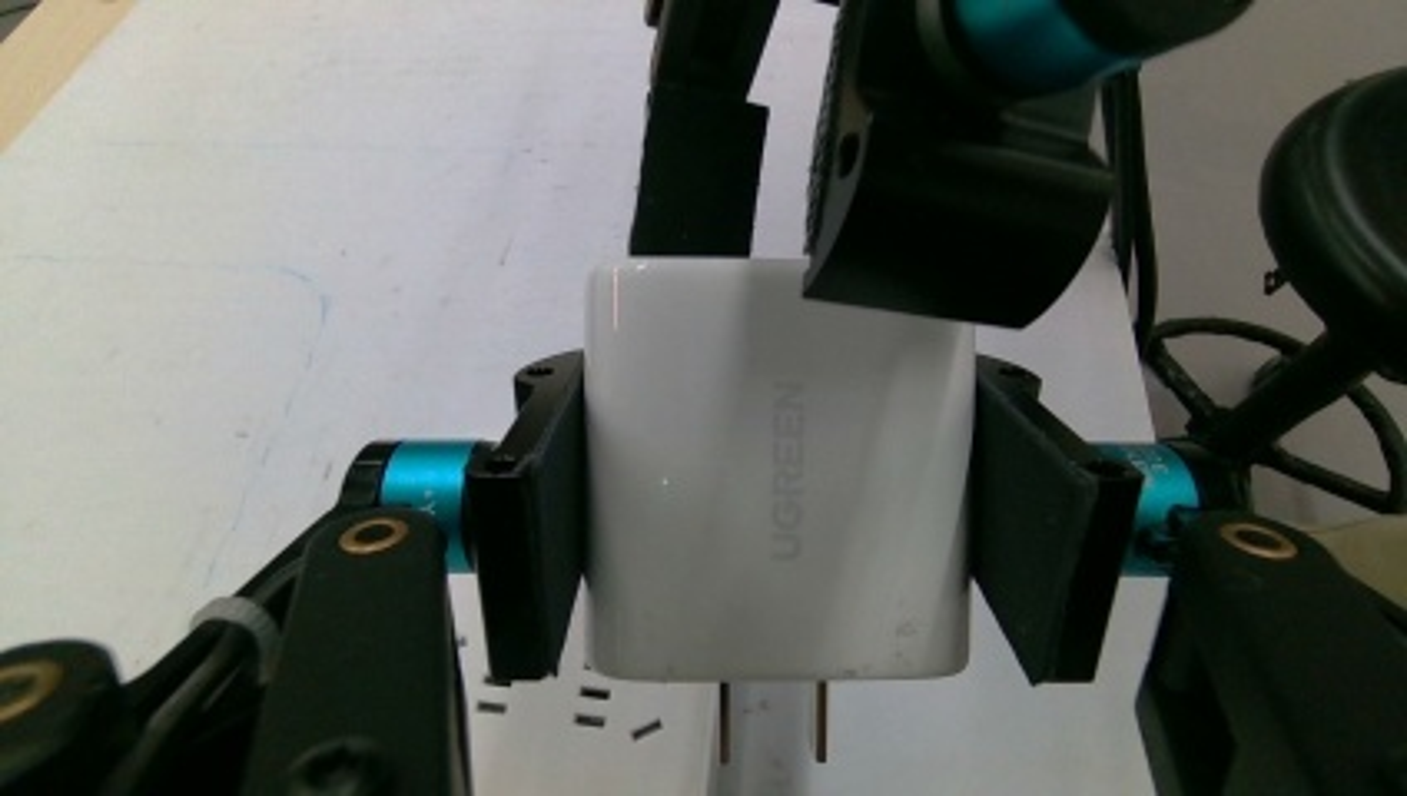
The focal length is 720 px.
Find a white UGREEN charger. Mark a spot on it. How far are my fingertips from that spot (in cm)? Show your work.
Where the fingertips would meet: at (765, 445), depth ≈ 11.4 cm
White UGREEN charger: at (778, 406), depth ≈ 8.7 cm
Forward = object depth - fingertip depth = 8.7 - 11.4 = -2.7 cm
Right of the fingertips ≈ -0.1 cm
Down from the fingertips ≈ -0.6 cm
Straight-line distance = √(forward² + right² + down²) = √((-2.7)² + (-0.1)² + (-0.6)²) = 2.8 cm
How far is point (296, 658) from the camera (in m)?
0.054
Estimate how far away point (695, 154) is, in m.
0.137
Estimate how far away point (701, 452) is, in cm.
8.7
